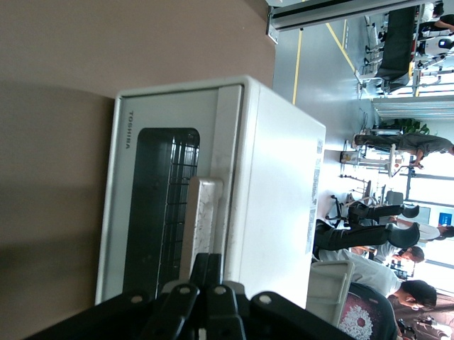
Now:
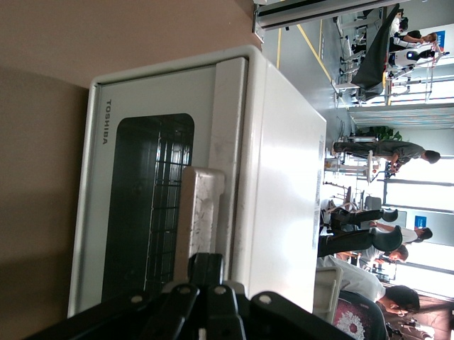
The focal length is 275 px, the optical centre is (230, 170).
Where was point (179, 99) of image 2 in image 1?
[188, 116]
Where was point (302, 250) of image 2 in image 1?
[296, 244]
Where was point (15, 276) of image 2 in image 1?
[56, 255]
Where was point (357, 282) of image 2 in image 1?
[369, 276]
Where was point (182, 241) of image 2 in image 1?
[188, 234]
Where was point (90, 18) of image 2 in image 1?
[116, 36]
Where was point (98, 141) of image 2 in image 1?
[122, 146]
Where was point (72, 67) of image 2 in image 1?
[100, 81]
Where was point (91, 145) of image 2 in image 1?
[116, 149]
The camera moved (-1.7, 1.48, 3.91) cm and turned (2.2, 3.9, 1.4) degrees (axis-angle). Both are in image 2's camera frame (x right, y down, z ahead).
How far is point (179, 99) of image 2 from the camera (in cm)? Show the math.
In image 1: (188, 116)
Lens distortion: small
Corrected for the turn = (188, 116) rotated by (-2.2, -3.9, -1.4) degrees = (168, 128)
Disparity in y = 128 - 99 = 29 px
Pixels from centre = 128 - 170 = -42 px
Depth = (focal length × move down - pixels from centre × move ahead) / disparity = (275 × 1.48 - (-42) × 3.91) / 29 = (407 - (-164.22)) / 29 = 571.22 / 29 = 19.7 cm
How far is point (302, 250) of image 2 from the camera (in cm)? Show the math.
In image 1: (296, 244)
Lens distortion: small
Corrected for the turn = (296, 244) rotated by (-2.2, -3.9, -1.4) degrees = (279, 253)
Disparity in x = 279 - 302 = -23 px
Pixels from centre = 279 - 230 = 49 px
Depth = (focal length × move right - pixels from centre × move ahead) / disparity = (275 × (-1.7) - 49 × 3.91) / (-23) = (-467.5 - 191.59) / (-23) = -659.09 / (-23) = 28.7 cm
